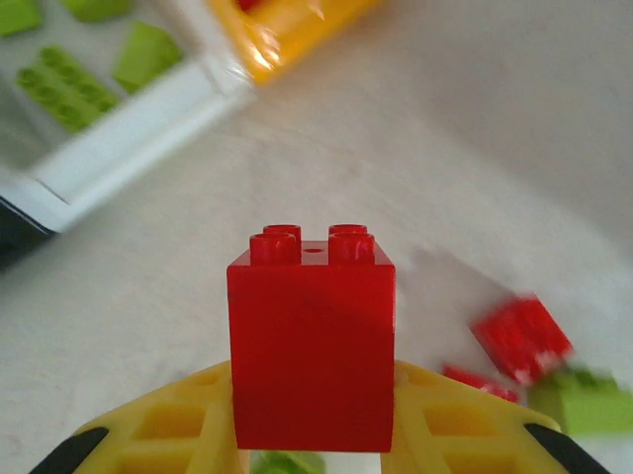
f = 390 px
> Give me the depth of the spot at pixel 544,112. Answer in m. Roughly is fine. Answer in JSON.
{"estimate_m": 0.22}
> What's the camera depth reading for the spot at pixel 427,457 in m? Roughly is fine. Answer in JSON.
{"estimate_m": 0.05}
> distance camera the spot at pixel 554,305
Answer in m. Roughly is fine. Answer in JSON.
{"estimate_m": 0.20}
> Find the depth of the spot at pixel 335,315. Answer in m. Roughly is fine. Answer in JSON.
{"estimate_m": 0.07}
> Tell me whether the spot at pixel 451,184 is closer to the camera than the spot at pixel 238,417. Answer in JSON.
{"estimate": false}
